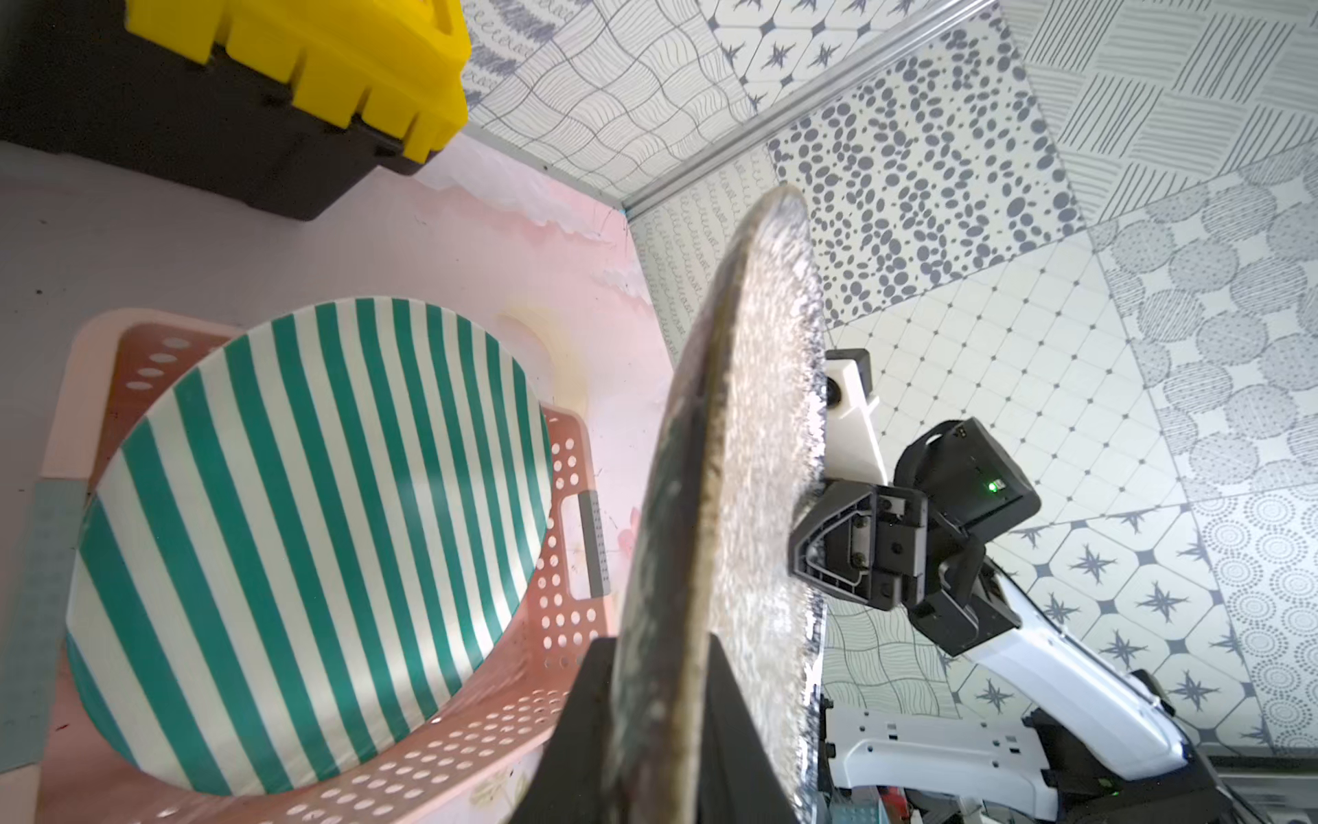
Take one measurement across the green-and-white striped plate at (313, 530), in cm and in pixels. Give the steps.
Real size ≈ 23.9 cm
Opposite edges: (159, 398), (453, 692)
Size in the image = √((453 - 159)² + (692 - 398)²) = 416 px
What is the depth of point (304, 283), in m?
0.323
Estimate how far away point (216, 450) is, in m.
0.203
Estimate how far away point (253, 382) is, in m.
0.212
